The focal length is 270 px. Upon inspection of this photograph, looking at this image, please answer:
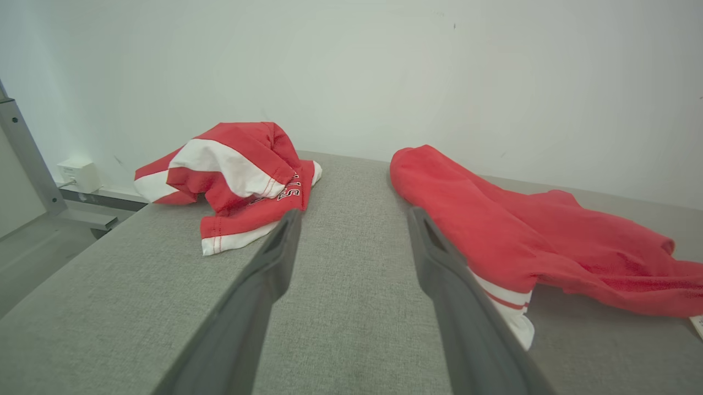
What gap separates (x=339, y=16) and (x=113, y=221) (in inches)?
30.17

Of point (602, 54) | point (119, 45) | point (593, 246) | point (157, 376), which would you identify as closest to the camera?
point (157, 376)

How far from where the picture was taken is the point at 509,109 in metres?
0.589

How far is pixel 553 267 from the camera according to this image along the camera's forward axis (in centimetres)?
19.6

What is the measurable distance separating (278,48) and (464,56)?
15.60 inches

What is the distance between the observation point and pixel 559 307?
0.758 feet

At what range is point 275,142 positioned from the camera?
337 millimetres

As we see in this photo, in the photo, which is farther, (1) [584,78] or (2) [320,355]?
(1) [584,78]

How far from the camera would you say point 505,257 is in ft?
0.684

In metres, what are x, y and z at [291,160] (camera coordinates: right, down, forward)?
(-0.075, -0.047, 0.338)

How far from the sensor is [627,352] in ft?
0.658

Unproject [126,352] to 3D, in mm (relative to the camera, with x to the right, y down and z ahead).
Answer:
(-163, 112, 179)

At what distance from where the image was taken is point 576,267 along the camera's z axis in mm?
201

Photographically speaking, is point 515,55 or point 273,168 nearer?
point 273,168

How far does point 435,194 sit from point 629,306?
19.2cm

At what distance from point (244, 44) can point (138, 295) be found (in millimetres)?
568

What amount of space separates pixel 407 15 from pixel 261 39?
31.2 cm

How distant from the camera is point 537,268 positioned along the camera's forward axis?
0.194 metres

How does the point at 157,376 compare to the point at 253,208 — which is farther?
the point at 253,208

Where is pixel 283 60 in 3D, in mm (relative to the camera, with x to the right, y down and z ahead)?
(-151, -304, 600)

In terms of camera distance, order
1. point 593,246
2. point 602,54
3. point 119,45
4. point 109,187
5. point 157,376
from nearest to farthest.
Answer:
point 157,376 < point 593,246 < point 602,54 < point 119,45 < point 109,187

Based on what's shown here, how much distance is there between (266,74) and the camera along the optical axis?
0.616m

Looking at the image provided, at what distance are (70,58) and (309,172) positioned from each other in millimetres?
789
